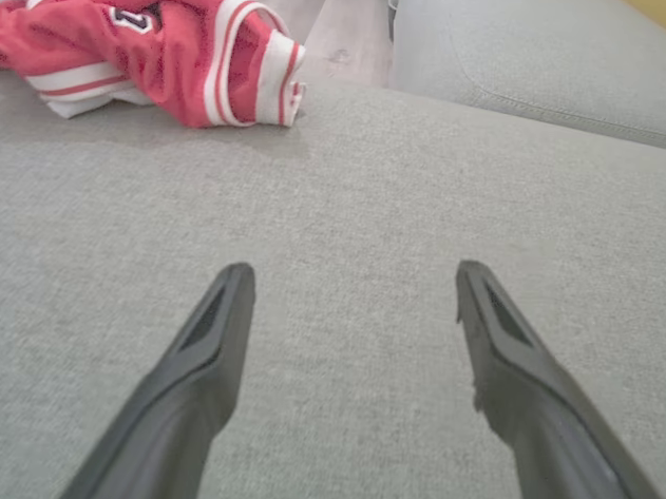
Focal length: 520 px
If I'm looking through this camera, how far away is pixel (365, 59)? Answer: 1.57 m
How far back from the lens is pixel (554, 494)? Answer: 0.06 m
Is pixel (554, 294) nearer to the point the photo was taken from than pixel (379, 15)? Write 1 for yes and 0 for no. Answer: 1
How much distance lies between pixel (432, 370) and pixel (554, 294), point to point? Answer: 0.08 m
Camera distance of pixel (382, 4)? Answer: 2.10 m
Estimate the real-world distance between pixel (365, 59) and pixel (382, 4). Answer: 0.70 m
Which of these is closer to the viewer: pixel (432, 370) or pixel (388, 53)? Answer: pixel (432, 370)
